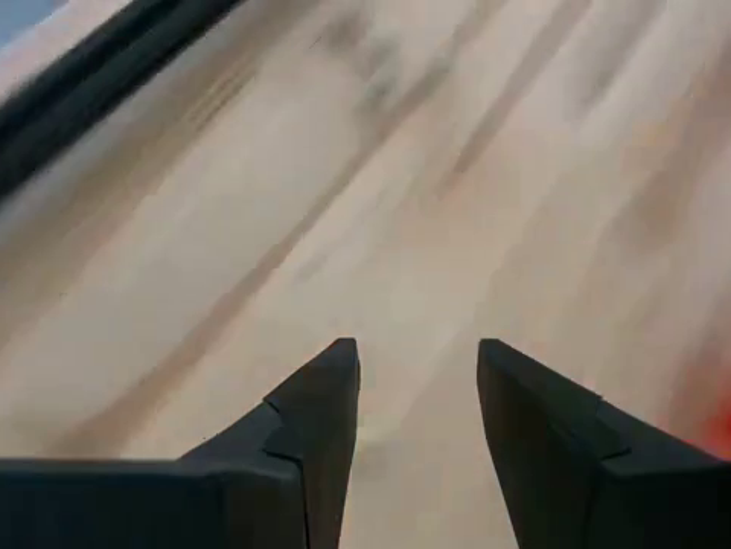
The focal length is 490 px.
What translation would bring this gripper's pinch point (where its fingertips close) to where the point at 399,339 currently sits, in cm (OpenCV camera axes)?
(0.4, 1.2, 13.2)

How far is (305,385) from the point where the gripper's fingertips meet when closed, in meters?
0.038

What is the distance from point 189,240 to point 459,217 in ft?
0.449

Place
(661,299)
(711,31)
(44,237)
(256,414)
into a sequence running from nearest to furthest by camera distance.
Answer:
(256,414) → (44,237) → (661,299) → (711,31)

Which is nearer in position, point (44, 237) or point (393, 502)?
point (44, 237)

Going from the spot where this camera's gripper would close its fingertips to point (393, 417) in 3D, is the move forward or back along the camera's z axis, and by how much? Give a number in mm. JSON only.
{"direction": "forward", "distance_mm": 124}

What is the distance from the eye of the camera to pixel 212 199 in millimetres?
221

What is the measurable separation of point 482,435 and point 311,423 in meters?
0.202

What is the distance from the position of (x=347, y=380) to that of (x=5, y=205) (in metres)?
0.179

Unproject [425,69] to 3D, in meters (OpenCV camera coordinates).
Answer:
(0.034, -0.114, 0.273)

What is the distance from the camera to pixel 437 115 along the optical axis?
10.67 inches

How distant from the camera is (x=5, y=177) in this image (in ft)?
0.624

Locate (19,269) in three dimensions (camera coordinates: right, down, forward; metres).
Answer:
(-0.132, -0.002, 0.190)

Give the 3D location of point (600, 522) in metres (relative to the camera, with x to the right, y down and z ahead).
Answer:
(0.029, 0.031, 0.060)

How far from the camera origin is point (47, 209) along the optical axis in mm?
198

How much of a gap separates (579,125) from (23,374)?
1.041ft

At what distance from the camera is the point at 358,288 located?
0.238 m

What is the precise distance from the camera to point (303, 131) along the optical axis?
0.793 feet

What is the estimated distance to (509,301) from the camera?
0.267 meters

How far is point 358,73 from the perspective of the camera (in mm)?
258

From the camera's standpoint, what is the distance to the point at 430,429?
238 millimetres

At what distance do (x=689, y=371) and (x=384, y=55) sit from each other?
0.268 meters

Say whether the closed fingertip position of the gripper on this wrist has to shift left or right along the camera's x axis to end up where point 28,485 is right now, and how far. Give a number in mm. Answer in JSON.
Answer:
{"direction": "left", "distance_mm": 37}

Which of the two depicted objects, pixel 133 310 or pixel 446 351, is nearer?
pixel 133 310

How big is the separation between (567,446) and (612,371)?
24.9 cm

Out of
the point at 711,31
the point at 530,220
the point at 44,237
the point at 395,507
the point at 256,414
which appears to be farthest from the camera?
the point at 711,31

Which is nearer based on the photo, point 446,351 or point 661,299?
point 446,351
